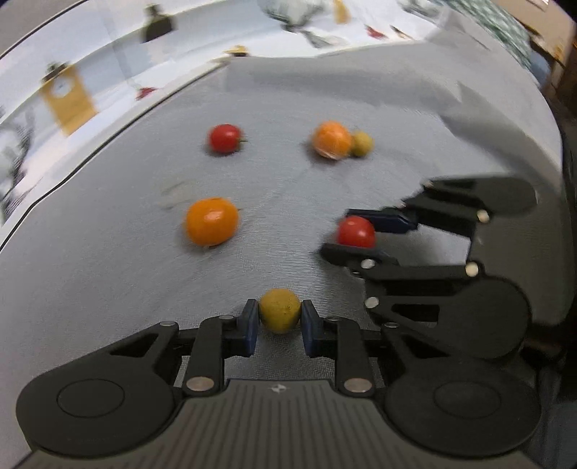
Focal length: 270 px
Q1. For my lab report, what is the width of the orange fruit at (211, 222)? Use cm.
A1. About 3.9 cm, judging by the image.

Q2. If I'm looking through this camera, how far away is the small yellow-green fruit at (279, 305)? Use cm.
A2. I'd say 14.2 cm.

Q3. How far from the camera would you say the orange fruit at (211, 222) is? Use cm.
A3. It's roughly 18.1 cm from the lens.

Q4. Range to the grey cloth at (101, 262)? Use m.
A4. Maybe 0.183 m.

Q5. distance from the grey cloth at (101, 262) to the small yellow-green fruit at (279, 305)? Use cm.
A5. Estimated: 15.3 cm.

